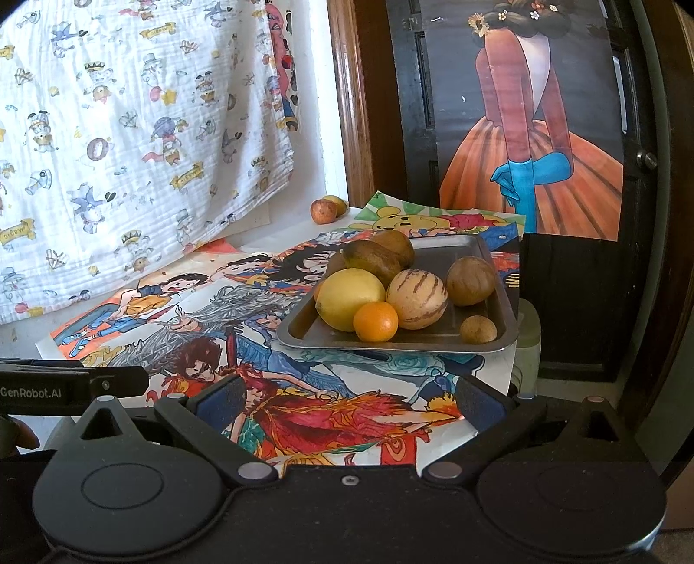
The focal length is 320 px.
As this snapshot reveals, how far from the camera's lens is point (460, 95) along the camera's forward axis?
2.486 ft

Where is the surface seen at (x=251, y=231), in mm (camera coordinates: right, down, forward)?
(-207, -140, 644)

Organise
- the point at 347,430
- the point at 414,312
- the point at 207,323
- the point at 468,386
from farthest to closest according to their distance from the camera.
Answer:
the point at 207,323
the point at 414,312
the point at 347,430
the point at 468,386

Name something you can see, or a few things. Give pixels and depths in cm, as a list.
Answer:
- metal tray (495,343): 21.9 cm
- small orange (375,321): 24.1 cm
- lemon (349,298): 26.2 cm
- striped melon (417,298): 25.2 cm
- small brown fruit (478,330): 22.6 cm

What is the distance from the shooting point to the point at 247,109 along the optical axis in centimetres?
54.7

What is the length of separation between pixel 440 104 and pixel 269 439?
945mm

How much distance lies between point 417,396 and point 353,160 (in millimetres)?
699

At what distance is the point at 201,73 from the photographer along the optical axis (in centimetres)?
41.9

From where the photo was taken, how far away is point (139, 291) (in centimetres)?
43.1

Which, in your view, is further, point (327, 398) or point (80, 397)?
point (327, 398)

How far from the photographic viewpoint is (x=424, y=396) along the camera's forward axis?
19.4 cm

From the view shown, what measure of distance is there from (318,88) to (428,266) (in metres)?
0.618

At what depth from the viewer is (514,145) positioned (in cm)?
76.2

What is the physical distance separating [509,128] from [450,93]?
195 millimetres

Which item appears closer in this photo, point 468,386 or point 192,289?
point 468,386

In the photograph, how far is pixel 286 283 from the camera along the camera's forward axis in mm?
415

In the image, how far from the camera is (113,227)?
1.207 ft

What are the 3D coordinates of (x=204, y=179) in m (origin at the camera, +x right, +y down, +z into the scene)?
(-0.250, -0.204, 0.489)
